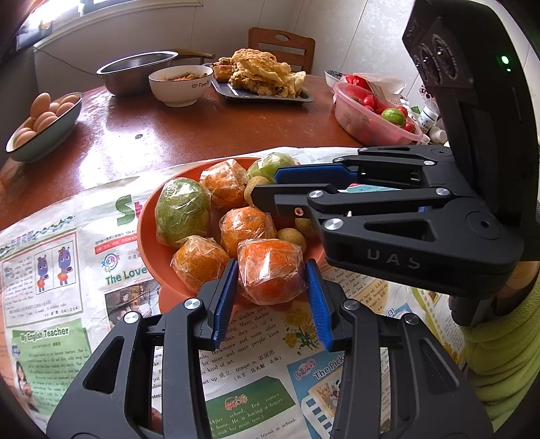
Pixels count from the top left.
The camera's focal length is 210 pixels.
**Question:** Would the left arm have the shorter reach to the smooth matt orange plastic bowl @ (156, 255), if arms stood at the photo's left and right edges?
**Answer:** yes

**Question:** In a camera frame with z pointing forward, is the z-offset from the plastic-wrapped orange @ (270, 265) to the small brown round fruit @ (291, 235) positive or negative?
**Answer:** positive

